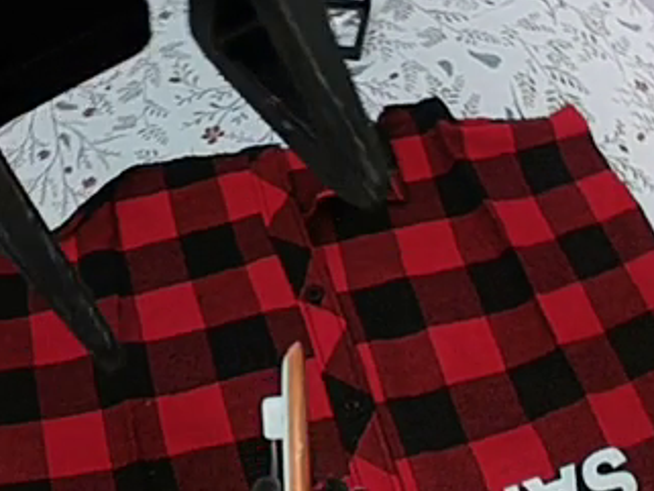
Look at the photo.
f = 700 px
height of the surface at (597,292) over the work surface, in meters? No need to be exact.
0.00 metres
